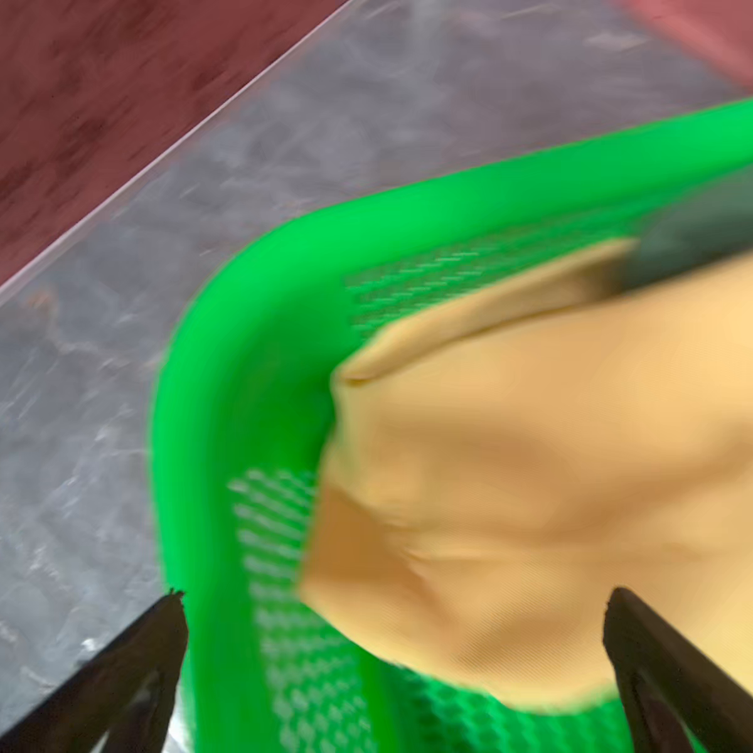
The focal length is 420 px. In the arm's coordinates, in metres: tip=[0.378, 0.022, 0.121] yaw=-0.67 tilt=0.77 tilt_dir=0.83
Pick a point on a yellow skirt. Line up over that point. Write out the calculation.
Yellow skirt: pixel (645, 423)
Spot straight below the gripper: (380, 560)
Offset right in the image ~ 0.098 m
Offset up in the image ~ 0.049 m
Image right, in the arm's axes = (cos(yaw), sin(yaw)) = (cos(-0.67), sin(-0.67)) = (0.784, -0.621)
Image up, in the arm's axes = (-sin(yaw), cos(yaw)) = (0.621, 0.784)
Move = offset right * image right + offset up * image up = 0.098 * (0.784, -0.621) + 0.049 * (0.621, 0.784) = (0.107, -0.022) m
Goal = tip + move = (0.378, 0.022) + (0.107, -0.022) = (0.485, 0.000) m
Length of the move = sqrt(0.107**2 + (-0.022)**2) = 0.109 m
Lined up to begin with (within 0.02 m)? 0.109 >= 0.02, so no
